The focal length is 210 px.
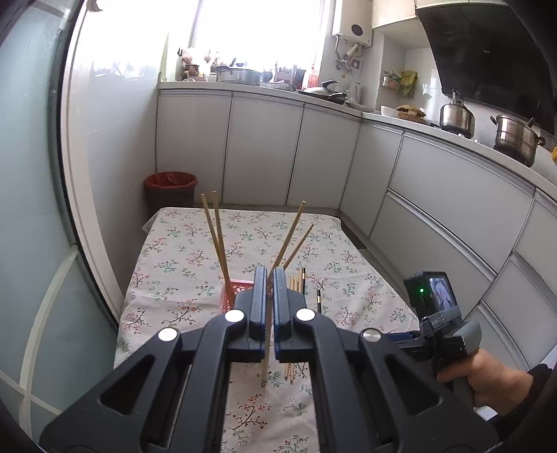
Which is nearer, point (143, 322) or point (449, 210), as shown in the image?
point (143, 322)

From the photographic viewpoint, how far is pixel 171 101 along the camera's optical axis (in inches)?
35.65

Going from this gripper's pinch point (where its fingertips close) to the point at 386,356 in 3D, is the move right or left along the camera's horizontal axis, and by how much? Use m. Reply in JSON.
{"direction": "right", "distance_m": 0.037}

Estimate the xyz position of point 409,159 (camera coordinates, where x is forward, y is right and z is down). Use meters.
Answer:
(0.837, 0.673, -0.286)

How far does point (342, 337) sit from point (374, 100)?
1.812 metres

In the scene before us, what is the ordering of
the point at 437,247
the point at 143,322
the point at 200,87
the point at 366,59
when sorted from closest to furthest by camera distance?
the point at 143,322 < the point at 437,247 < the point at 200,87 < the point at 366,59

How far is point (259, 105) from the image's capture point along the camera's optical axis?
1.022 metres

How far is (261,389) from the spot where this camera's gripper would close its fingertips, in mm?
238

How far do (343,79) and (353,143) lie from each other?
77.9 centimetres

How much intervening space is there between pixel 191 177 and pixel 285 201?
0.600 metres

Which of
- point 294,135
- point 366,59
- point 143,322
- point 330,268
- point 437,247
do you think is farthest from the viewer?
point 366,59

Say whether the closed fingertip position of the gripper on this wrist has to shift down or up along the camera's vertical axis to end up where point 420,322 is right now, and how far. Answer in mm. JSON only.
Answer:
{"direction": "down", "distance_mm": 74}

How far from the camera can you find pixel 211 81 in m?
1.198

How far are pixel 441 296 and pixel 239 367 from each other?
0.962 ft

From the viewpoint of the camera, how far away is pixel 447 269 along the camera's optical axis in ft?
2.037

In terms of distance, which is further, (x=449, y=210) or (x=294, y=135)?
(x=294, y=135)

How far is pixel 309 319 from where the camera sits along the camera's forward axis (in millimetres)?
74

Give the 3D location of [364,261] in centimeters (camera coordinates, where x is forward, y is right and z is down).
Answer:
(56.1, 27.4, 12.0)

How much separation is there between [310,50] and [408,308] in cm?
191.9

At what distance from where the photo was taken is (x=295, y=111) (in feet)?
3.527

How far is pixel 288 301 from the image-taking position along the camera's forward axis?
0.288 feet

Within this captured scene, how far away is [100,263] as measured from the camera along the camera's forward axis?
0.310 meters

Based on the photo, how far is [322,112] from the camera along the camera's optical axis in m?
1.105

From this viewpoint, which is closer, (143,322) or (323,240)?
(143,322)

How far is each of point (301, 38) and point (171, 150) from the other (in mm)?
1433

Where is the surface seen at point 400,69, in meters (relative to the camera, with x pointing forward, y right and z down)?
(1.207, 1.104, -1.261)

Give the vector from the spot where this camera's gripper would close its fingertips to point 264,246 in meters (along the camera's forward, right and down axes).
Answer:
(0.426, -0.012, 0.036)
